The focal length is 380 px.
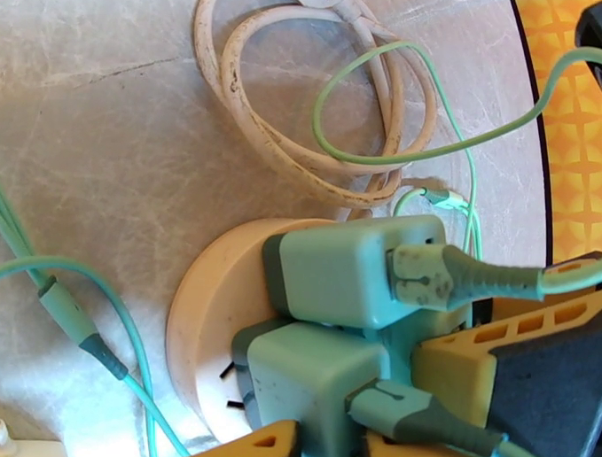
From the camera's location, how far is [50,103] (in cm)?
9.8

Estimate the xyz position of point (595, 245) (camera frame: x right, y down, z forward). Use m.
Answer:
(0.440, 0.021, 0.424)

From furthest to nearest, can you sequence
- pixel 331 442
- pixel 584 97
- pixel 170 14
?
pixel 584 97 → pixel 170 14 → pixel 331 442

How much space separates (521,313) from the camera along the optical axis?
110 millimetres

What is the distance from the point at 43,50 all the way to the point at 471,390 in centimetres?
16.9

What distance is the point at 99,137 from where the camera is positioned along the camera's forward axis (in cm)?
11.1

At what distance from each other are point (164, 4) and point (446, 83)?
20.6cm

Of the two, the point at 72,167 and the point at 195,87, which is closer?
the point at 72,167

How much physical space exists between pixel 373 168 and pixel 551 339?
0.419 ft

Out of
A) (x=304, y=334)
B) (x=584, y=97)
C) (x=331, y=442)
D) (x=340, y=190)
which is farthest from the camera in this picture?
(x=584, y=97)

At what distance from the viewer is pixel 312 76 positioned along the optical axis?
16.8 cm

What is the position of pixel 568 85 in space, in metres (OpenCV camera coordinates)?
(0.399, -0.223, 0.416)

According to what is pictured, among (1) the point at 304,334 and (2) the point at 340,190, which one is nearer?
(1) the point at 304,334

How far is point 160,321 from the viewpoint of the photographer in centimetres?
12.6

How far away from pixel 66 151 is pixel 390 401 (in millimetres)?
121

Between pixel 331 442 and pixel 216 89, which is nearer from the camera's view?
pixel 331 442

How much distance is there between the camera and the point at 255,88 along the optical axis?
14.9 centimetres

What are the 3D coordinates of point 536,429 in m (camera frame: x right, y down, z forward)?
(0.056, 0.048, 0.065)

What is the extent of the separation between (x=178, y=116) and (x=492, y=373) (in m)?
0.130

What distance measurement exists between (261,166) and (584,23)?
13.0cm

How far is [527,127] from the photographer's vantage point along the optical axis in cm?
37.3

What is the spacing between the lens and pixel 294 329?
104 mm

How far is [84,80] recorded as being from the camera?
4.14 inches
